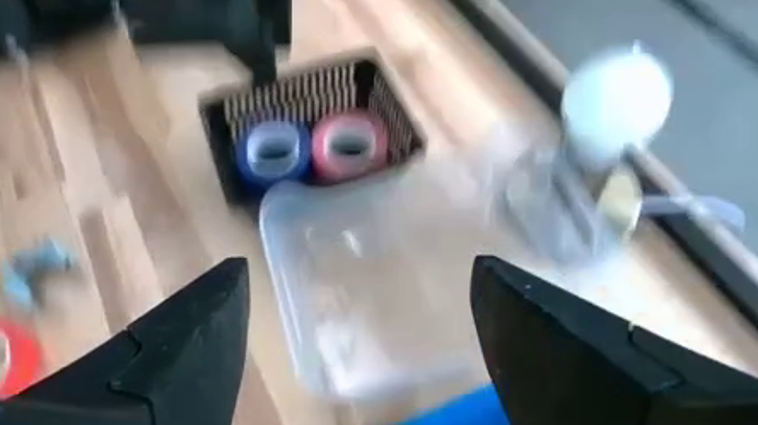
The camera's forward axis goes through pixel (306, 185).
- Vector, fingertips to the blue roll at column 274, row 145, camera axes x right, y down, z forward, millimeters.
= (-47, -47, 350)
